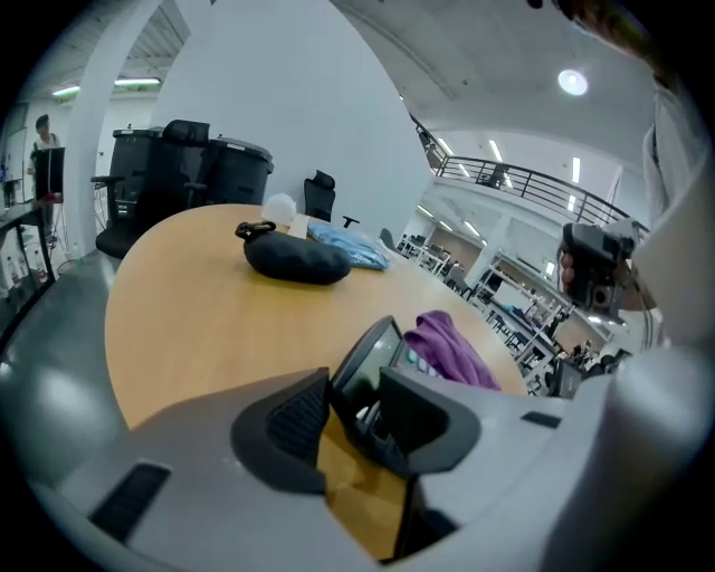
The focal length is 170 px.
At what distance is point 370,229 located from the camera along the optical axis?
8.706 ft

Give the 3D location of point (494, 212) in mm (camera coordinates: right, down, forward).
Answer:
(3341, -1728, 3168)

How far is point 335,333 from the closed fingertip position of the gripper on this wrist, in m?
0.08

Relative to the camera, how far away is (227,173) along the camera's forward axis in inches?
36.38

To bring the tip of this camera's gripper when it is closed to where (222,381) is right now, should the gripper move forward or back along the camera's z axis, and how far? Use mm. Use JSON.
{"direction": "back", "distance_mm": 20}

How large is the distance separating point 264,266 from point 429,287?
1.681 ft

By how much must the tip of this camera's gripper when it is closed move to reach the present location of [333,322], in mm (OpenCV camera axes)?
(-33, -9, 88)

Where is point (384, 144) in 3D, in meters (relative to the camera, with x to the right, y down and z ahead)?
(0.421, -1.949, 1.922)

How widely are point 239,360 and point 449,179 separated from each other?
17.822 feet

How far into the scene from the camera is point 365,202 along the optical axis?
2.34 meters

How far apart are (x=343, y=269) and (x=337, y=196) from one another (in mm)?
2188

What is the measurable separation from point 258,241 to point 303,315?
0.344 feet

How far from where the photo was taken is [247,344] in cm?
12.4

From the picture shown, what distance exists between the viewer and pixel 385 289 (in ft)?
1.17

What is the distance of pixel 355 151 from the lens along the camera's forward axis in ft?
6.02

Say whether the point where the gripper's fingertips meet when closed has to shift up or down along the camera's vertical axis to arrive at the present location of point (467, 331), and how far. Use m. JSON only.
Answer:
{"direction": "down", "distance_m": 0.062}

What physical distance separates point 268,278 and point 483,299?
4.59 meters

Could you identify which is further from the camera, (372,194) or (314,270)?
(372,194)

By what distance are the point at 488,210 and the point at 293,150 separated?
4355mm

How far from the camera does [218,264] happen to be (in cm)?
18.9

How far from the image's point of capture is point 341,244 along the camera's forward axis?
38.8 centimetres

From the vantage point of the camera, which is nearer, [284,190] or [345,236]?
[345,236]

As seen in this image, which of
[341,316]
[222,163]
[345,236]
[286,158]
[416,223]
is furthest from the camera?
[416,223]

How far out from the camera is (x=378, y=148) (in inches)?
75.52

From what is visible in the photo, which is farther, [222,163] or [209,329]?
[222,163]

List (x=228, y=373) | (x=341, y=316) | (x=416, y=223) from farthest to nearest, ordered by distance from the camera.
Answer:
1. (x=416, y=223)
2. (x=341, y=316)
3. (x=228, y=373)

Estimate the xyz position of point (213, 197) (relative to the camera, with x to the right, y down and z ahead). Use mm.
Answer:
(-1060, -664, 967)
